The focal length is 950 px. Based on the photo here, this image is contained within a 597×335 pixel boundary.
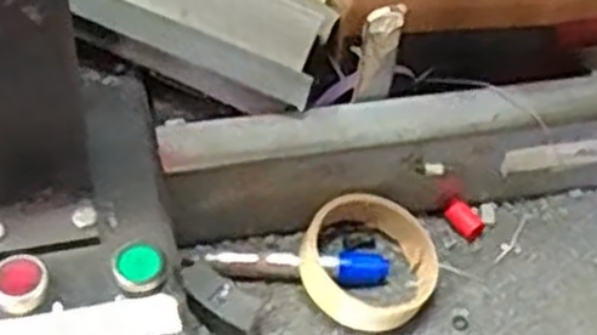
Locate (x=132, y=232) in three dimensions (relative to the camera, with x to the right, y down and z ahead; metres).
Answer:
(-0.090, 0.035, 0.530)

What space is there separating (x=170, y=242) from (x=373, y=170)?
0.145 meters

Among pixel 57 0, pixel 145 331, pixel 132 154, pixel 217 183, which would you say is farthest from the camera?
pixel 217 183

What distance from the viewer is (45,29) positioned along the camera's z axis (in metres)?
0.437

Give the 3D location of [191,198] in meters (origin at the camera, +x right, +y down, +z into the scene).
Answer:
(-0.071, 0.020, 0.635)

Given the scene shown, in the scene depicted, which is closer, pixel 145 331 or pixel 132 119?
pixel 145 331

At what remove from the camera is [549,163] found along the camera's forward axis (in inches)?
25.52

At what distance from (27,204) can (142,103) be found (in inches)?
4.31

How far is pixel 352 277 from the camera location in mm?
606

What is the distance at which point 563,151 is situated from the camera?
641 mm

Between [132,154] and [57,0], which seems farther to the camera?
[132,154]

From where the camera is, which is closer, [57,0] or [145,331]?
[57,0]

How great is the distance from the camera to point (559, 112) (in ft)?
2.047

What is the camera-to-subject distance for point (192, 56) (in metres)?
0.597

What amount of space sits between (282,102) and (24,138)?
6.61 inches

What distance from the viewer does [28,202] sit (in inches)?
20.71

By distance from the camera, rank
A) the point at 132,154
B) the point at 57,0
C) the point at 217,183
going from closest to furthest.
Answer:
the point at 57,0 → the point at 132,154 → the point at 217,183

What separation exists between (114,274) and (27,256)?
46mm

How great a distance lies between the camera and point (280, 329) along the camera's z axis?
59.2 cm

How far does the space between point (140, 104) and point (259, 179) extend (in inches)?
3.46

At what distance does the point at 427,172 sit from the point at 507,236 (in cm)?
7.8

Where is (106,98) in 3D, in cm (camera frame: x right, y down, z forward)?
(-11.8, -4.3, 59.2)

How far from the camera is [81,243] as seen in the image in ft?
1.715
